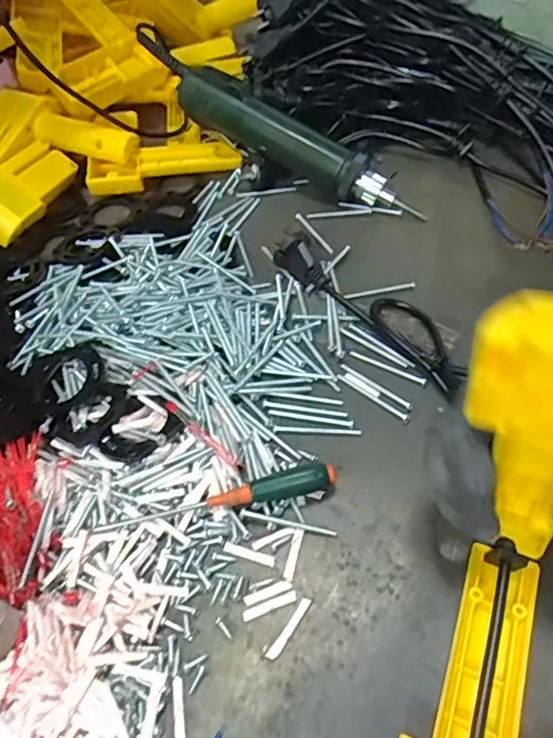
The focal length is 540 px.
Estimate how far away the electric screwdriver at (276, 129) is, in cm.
49.2
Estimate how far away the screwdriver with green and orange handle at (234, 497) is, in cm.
32.1
